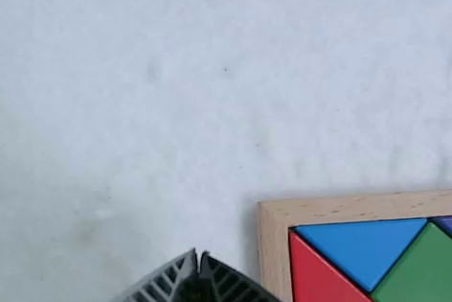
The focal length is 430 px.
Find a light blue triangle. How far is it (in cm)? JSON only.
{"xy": [366, 248], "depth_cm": 14.9}
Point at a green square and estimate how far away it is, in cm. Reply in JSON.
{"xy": [438, 291], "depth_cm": 14.7}
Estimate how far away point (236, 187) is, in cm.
16.0
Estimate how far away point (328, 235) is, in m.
0.15
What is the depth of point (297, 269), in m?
0.15
